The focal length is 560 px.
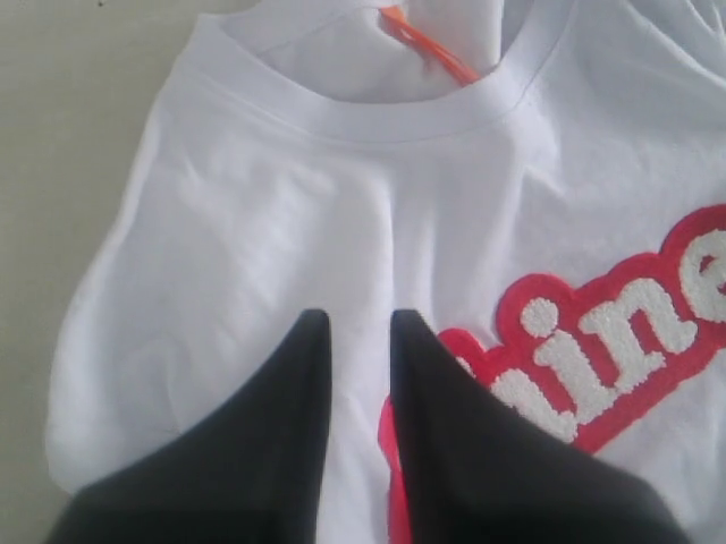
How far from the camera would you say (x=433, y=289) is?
0.24m

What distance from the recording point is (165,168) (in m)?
0.22

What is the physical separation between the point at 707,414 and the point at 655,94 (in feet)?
0.51

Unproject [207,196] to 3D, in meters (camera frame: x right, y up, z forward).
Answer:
(-0.059, 0.020, 0.216)

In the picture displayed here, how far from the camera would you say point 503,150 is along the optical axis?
24.7 centimetres

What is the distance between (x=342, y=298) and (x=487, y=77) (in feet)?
0.38

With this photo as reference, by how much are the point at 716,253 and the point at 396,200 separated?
16.2cm

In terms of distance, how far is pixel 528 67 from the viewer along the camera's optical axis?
0.26m

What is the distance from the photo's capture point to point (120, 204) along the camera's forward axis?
216mm

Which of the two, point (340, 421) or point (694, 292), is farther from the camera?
point (694, 292)

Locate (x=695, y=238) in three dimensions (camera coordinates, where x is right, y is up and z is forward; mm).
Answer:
(161, 4, 271)

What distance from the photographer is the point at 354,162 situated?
0.763 ft

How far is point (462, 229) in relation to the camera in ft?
0.80

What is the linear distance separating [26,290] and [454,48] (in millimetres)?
199

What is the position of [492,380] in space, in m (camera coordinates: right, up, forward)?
(0.058, -0.059, 0.247)

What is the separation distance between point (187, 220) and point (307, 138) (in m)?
0.06

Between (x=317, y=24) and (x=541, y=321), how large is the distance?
0.16 m

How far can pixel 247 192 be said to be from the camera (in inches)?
8.61

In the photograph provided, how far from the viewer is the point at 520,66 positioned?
0.840 ft

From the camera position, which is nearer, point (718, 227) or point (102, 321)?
point (102, 321)

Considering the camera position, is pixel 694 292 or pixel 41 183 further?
pixel 694 292
